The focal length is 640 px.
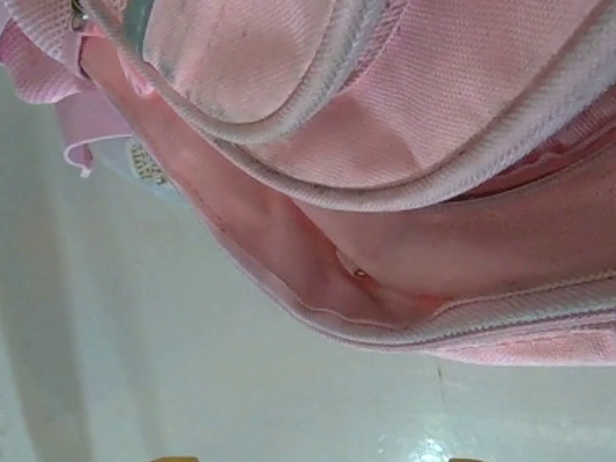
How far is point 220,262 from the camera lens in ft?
0.95

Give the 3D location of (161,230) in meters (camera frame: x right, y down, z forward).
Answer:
(-0.072, 0.000, 0.317)

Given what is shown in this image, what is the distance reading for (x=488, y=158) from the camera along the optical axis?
11.3 cm

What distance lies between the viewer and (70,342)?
1.383 ft

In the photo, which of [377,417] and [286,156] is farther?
[377,417]

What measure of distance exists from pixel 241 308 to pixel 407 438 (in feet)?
0.31

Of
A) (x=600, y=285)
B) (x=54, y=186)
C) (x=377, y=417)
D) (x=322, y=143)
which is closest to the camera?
(x=600, y=285)

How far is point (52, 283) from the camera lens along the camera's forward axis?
0.42 metres

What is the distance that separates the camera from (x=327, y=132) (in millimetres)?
138

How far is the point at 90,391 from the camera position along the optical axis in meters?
0.42

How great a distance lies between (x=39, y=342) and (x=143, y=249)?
0.584 feet

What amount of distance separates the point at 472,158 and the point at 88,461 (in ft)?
1.38

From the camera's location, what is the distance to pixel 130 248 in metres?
0.34

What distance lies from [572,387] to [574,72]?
0.396 ft

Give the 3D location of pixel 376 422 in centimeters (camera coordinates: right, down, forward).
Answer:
(2.7, 7.5, 24.7)

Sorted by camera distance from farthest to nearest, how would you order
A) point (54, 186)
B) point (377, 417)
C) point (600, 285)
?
point (54, 186) > point (377, 417) > point (600, 285)

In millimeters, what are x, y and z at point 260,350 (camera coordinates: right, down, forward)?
(-21, 54, 285)

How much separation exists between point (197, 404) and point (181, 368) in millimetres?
21

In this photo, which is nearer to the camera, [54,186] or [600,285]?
[600,285]

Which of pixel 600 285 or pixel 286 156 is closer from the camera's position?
pixel 600 285

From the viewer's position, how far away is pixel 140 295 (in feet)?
1.13

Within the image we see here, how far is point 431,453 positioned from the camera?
23.1cm

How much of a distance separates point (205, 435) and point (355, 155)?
0.803ft
